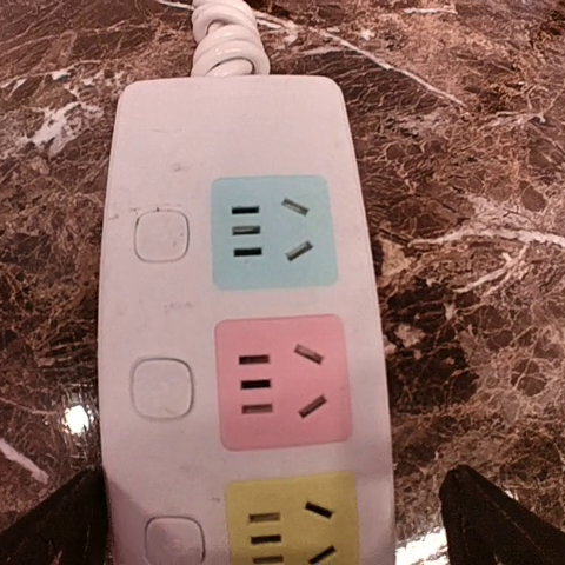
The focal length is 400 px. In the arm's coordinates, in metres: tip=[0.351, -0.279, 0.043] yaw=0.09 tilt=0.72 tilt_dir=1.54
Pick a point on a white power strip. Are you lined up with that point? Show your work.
White power strip: at (245, 417)
Going straight down, the gripper lands at: (279, 497)
Gap right in the picture ≈ -0.008 m
Gap up in the picture ≈ 0.021 m
Picture right, in the arm's axes = (cos(yaw), sin(yaw)) = (cos(0.09), sin(0.09)) = (0.996, 0.090)
Picture up, in the arm's axes = (-sin(yaw), cos(yaw)) = (-0.090, 0.996)
Move = gap right · picture right + gap up · picture up = -0.008 · (0.996, 0.090) + 0.021 · (-0.090, 0.996) = (-0.010, 0.020) m
New position = tip + move = (0.351, -0.279) + (-0.010, 0.020) = (0.341, -0.259) m
Distance to move = √((-0.010)² + 0.020²) = 0.022 m
Lined up (within 0.02 m)? 0.022 ≥ 0.02, so no
